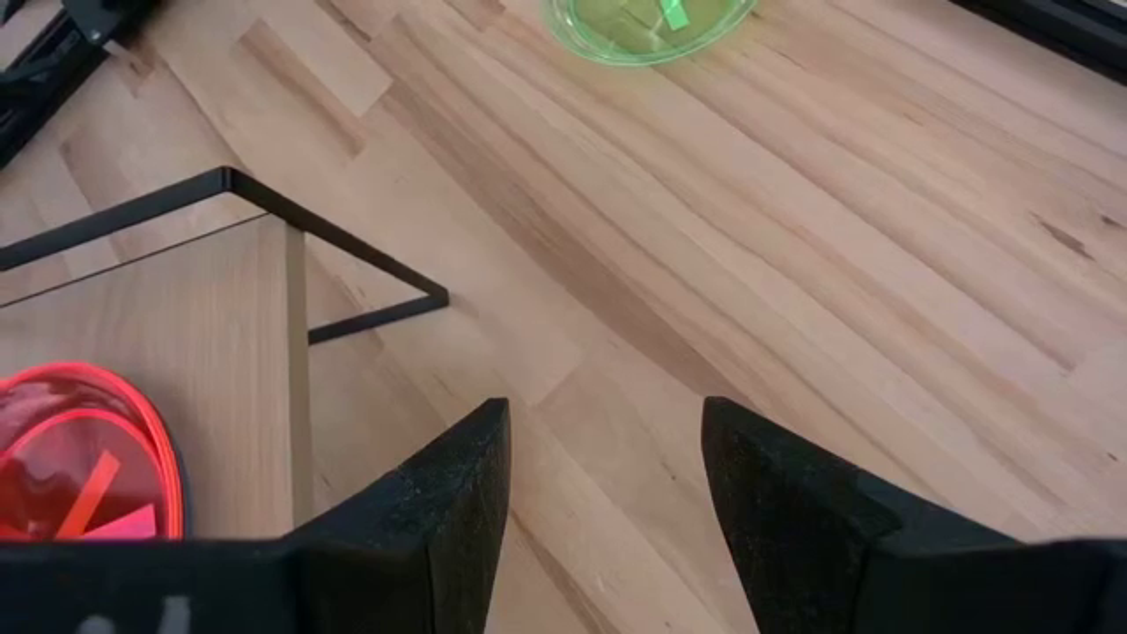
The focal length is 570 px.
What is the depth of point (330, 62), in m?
0.472
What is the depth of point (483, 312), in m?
0.370
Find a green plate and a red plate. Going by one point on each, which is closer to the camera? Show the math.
Green plate: pixel (620, 32), depth: about 39.6 cm
Red plate: pixel (88, 457), depth: about 23.6 cm
Depths: 23.6 < 39.6
Answer: red plate
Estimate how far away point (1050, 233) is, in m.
0.289
